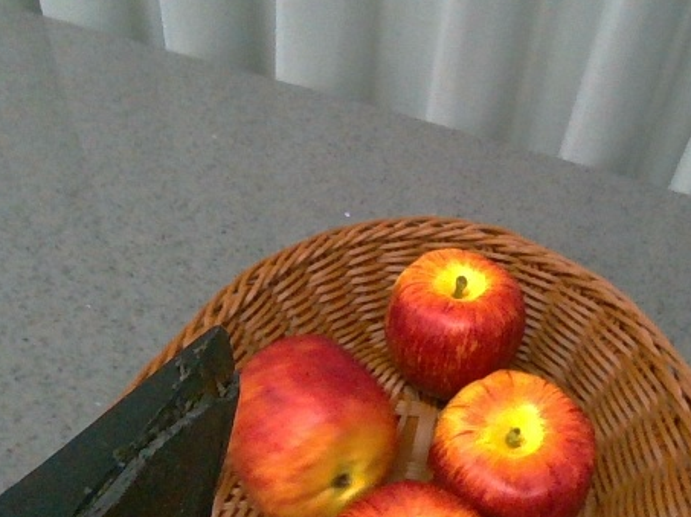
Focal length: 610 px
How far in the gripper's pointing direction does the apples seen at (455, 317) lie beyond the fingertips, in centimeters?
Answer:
14.3
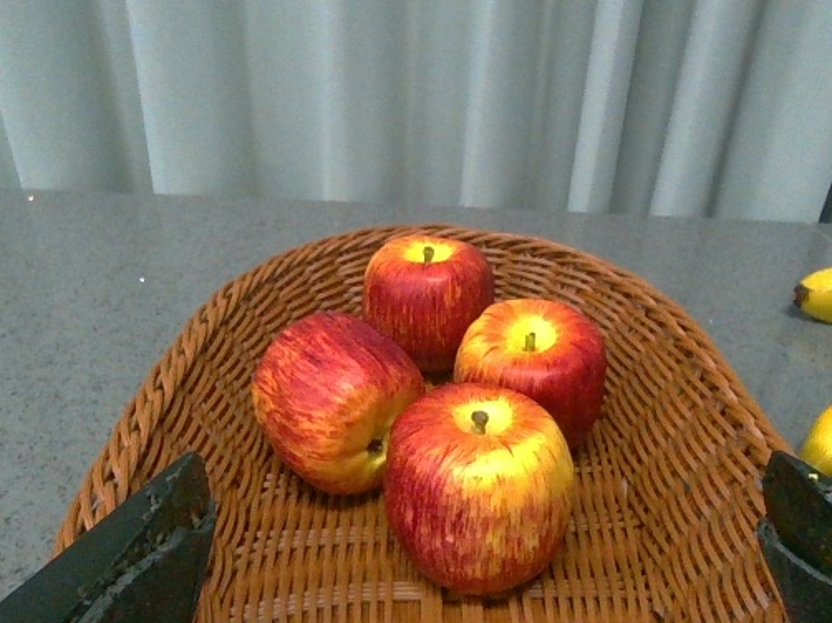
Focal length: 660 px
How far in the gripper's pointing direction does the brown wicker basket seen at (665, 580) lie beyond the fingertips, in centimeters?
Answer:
9.1
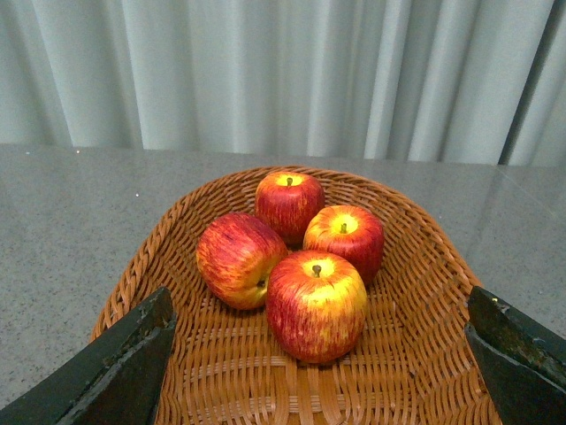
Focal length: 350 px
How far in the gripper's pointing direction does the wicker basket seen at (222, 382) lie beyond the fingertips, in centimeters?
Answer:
7.2
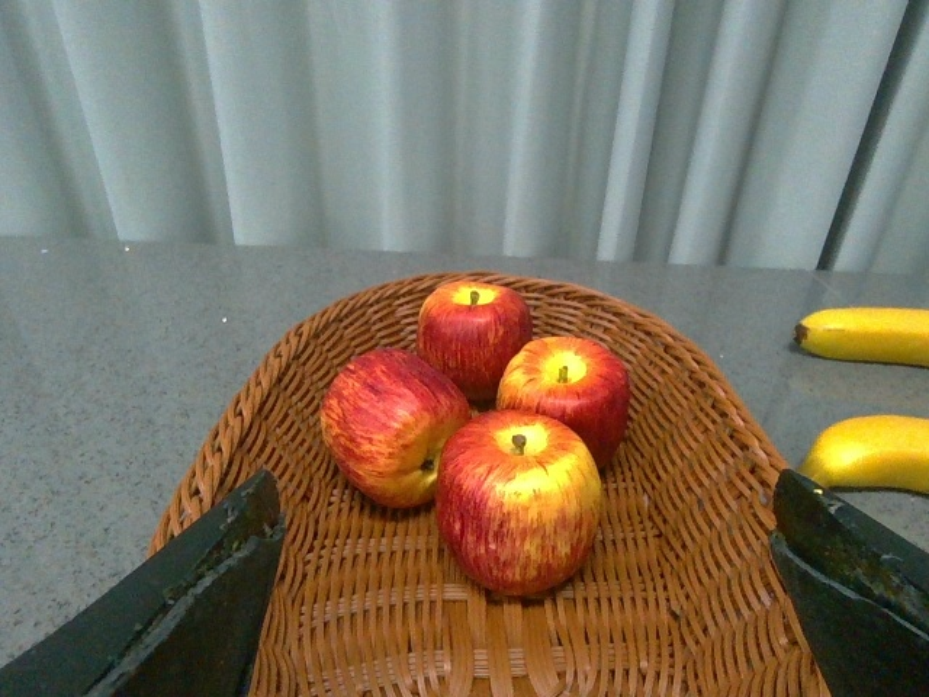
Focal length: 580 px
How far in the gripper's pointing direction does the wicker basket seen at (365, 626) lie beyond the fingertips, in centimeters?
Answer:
7.2
